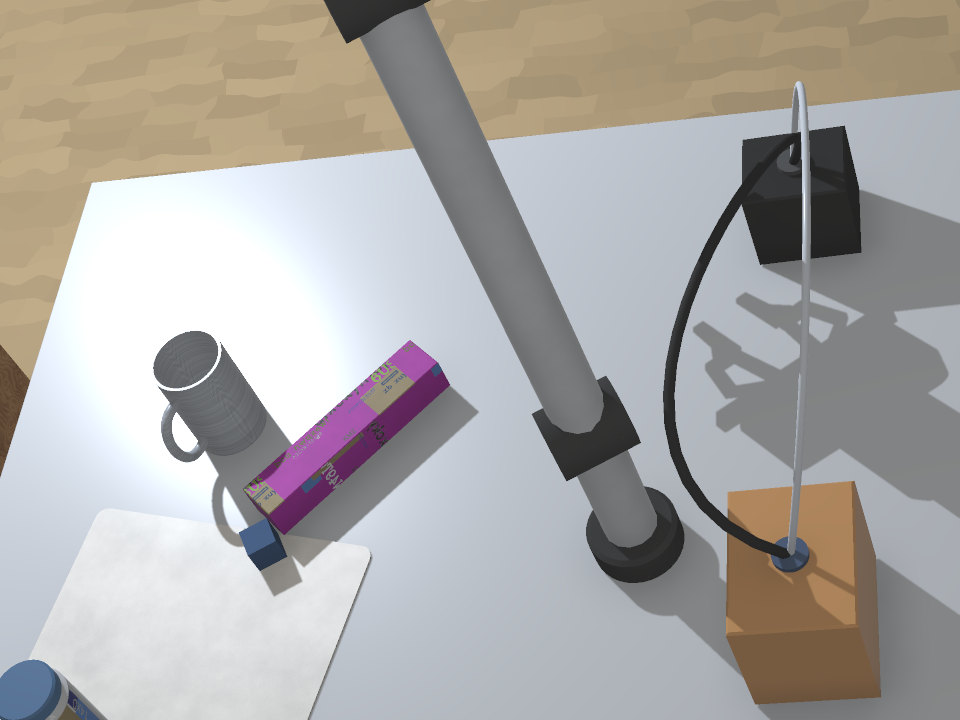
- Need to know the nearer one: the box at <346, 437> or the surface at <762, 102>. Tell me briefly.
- Should be the box at <346, 437>.
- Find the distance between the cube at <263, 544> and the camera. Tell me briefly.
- About 1.77 m from the camera.
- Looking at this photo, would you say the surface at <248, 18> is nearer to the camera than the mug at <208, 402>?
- nope
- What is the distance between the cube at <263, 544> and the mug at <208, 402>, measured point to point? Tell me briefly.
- ~0.14 m
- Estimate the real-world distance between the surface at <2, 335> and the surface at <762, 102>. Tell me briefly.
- Straight line: 1.18 m.
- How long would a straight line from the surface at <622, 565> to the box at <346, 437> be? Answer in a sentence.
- I get 0.30 m.
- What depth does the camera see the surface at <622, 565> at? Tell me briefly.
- Around 1.64 m.
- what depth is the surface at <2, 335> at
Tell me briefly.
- Approximately 2.99 m.
